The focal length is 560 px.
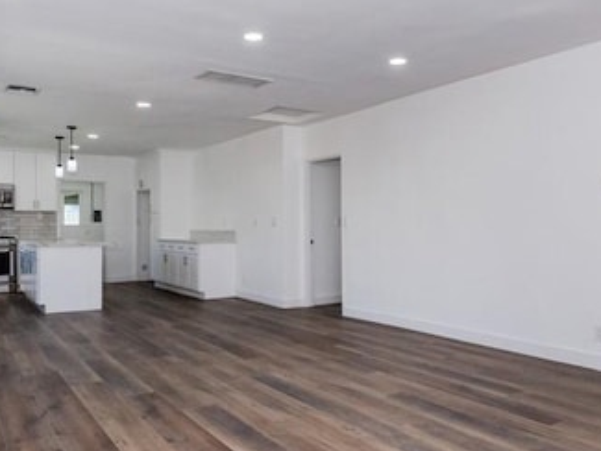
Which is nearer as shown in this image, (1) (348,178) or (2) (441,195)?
(2) (441,195)

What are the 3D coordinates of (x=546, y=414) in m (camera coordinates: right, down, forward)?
(1.44, 1.11, 3.29)

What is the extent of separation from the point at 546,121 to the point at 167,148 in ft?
21.9

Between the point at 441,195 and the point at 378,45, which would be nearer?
the point at 378,45

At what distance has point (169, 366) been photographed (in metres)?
4.49

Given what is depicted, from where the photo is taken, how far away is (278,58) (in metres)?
4.51

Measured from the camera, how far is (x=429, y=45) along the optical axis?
4188 mm

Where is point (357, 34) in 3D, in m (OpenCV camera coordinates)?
(0.40, -1.34, 3.94)

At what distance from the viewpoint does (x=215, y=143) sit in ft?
29.9

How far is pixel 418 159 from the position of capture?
18.8ft

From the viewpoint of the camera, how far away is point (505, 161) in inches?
191

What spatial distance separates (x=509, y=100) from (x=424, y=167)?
1.12m

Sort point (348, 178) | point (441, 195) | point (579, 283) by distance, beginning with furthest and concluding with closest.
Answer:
1. point (348, 178)
2. point (441, 195)
3. point (579, 283)

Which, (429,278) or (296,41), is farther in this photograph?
(429,278)

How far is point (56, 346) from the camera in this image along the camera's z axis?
5216 mm

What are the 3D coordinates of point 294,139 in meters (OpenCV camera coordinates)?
(-0.08, -1.16, 7.59)

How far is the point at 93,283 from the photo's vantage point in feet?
24.3

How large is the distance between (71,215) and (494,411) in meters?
9.03

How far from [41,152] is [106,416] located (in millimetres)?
7520

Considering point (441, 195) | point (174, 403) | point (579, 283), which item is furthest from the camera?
point (441, 195)

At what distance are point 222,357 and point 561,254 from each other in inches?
114

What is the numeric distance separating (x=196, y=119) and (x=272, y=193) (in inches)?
58.2

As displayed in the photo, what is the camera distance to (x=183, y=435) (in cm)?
305
